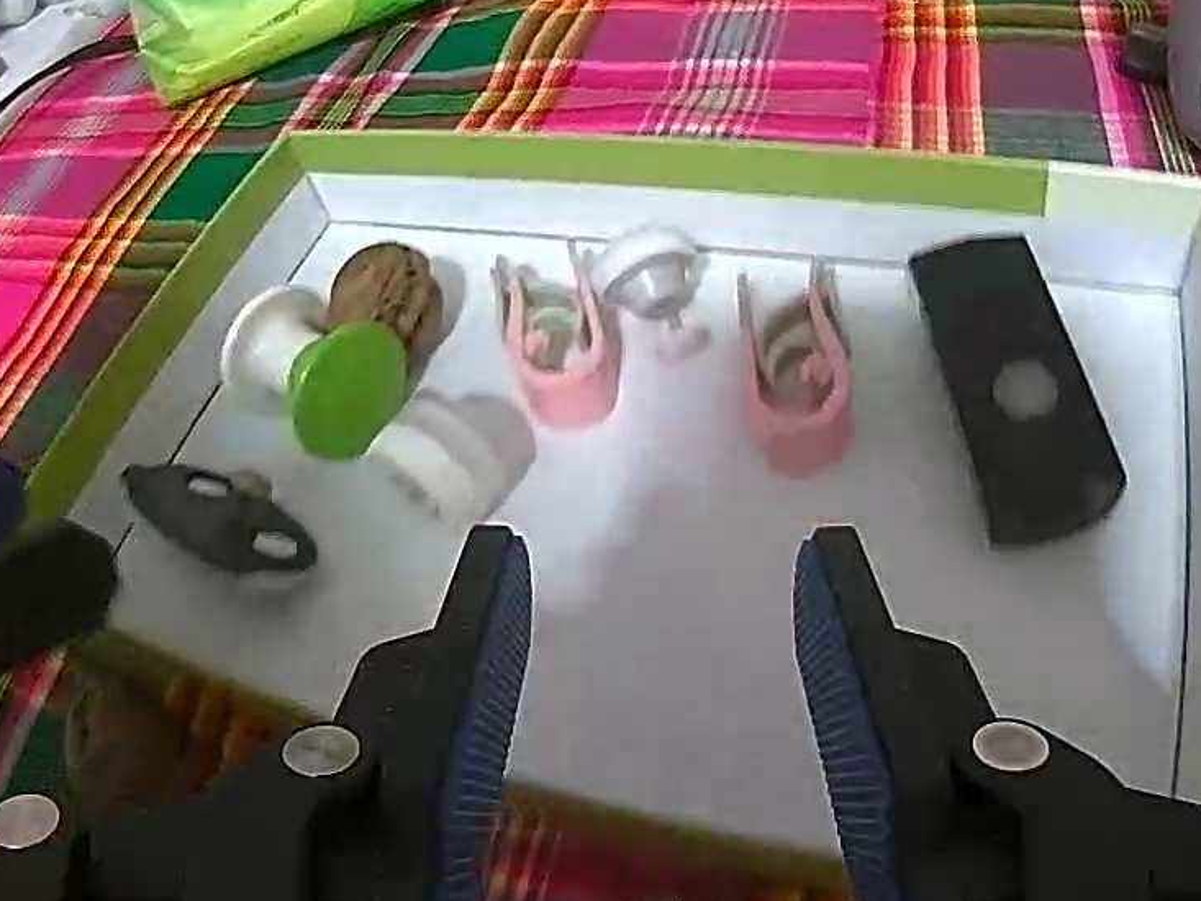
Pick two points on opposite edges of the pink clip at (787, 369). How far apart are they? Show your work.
True span: about 2.1 cm
Endpoints: (745, 373), (849, 365)
Apparent span = sqrt((849 - 745)^2 + (373 - 365)^2) = 104 px
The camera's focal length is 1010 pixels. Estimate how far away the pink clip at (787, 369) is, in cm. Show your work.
Distance from the camera = focal length * true span / apparent span = 1010 * 2.1 / 104 = 20.4 cm
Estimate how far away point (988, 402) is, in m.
0.181
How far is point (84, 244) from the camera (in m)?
0.317
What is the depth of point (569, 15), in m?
0.351
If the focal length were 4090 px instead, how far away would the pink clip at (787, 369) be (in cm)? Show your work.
Distance from the camera = focal length * true span / apparent span = 4090 * 2.1 / 104 = 82.6 cm
